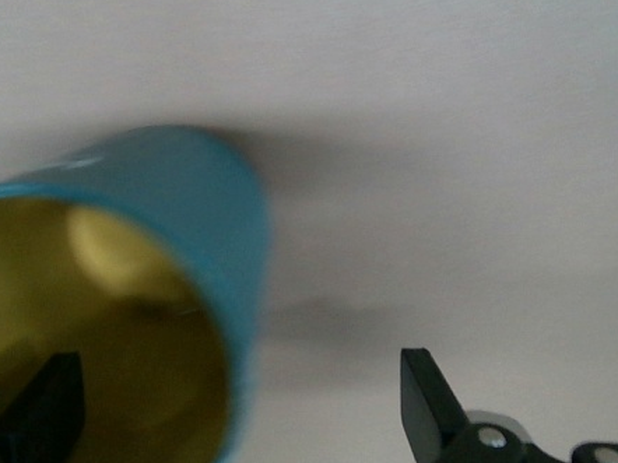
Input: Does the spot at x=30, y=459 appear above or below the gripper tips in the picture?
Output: below
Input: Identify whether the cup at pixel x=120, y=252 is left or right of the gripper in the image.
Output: left
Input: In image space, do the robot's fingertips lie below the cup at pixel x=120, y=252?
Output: yes
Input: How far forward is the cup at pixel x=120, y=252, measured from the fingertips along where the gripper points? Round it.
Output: 4 centimeters
